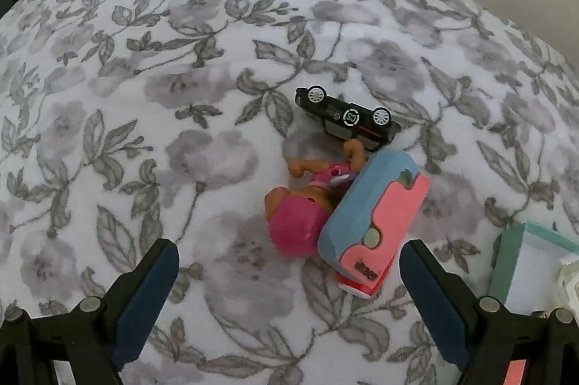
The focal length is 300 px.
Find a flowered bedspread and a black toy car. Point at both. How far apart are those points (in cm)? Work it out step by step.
Flowered bedspread: pixel (127, 109), depth ~ 22.4 cm
Black toy car: pixel (343, 120), depth ~ 18.7 cm
Gap across the image ~ 17.1 cm
Depth gap = 22.4 - 18.7 = 3.7 cm
Straight-line distance = sqrt(gap across the image**2 + depth gap**2) = sqrt(17.1**2 + 3.7**2) = 17.5 cm
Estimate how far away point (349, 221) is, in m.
0.14
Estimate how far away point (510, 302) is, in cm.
15.1
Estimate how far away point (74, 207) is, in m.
0.19
